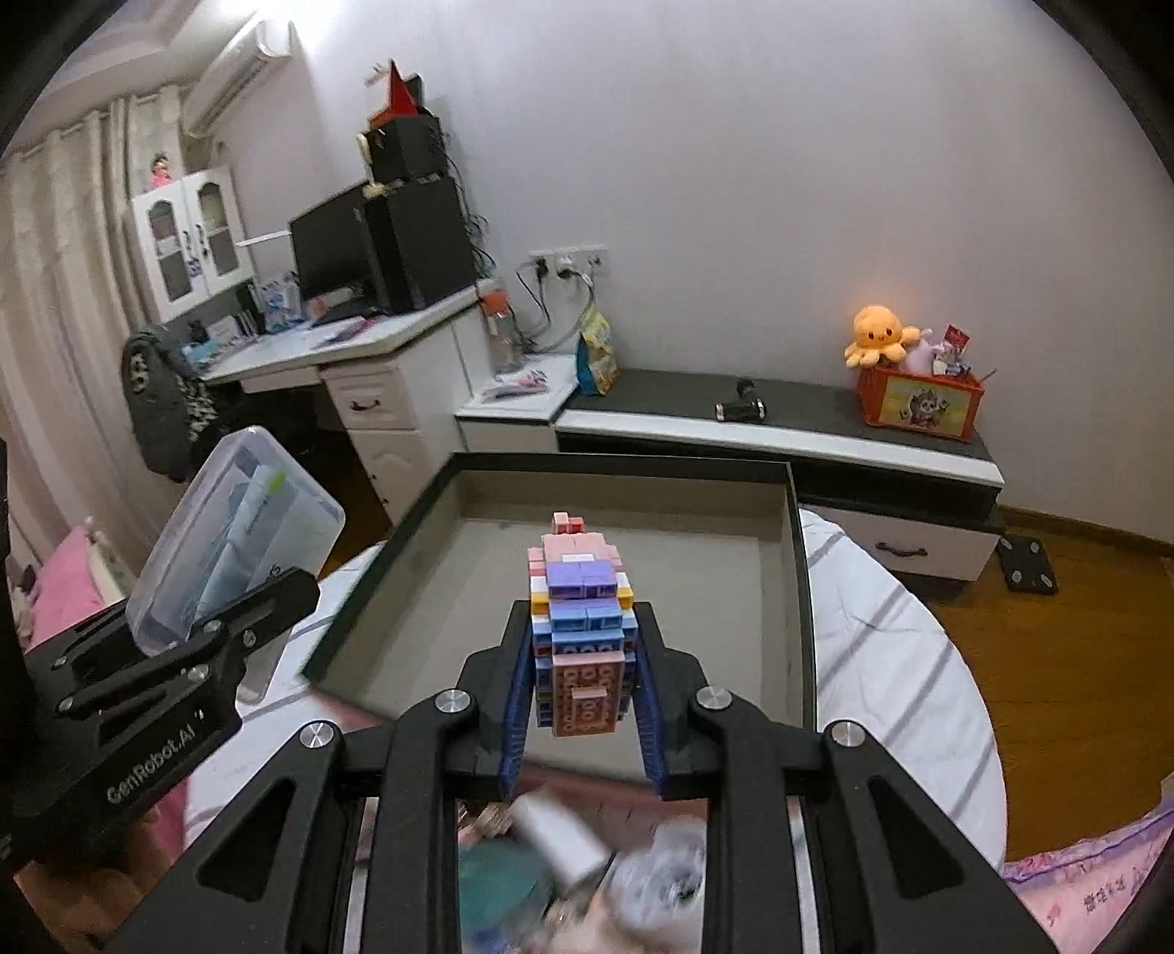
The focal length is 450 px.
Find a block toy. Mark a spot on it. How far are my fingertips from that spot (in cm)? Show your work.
Where the fingertips would meet: pixel (582, 628), depth ≈ 12.9 cm
Block toy: pixel (585, 627), depth ≈ 9.6 cm
Forward = object depth - fingertip depth = 9.6 - 12.9 = -3.3 cm
Right of the fingertips ≈ 0.0 cm
Down from the fingertips ≈ -0.9 cm
Total distance = √(forward² + right² + down²) = √((-3.3)² + 0.0² + (-0.9)²) = 3.4 cm
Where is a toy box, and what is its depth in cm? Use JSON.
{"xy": [894, 398], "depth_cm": 90.3}
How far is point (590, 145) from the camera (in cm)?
96.1
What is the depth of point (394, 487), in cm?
131.4
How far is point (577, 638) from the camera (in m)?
0.09
